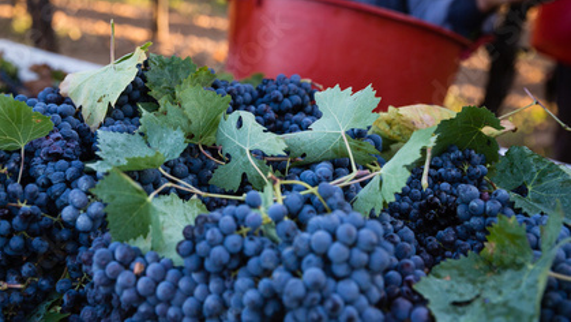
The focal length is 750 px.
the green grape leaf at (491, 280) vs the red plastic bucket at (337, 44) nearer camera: green grape leaf
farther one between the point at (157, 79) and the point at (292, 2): point at (292, 2)
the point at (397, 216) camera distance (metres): 0.769
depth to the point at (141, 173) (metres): 0.738
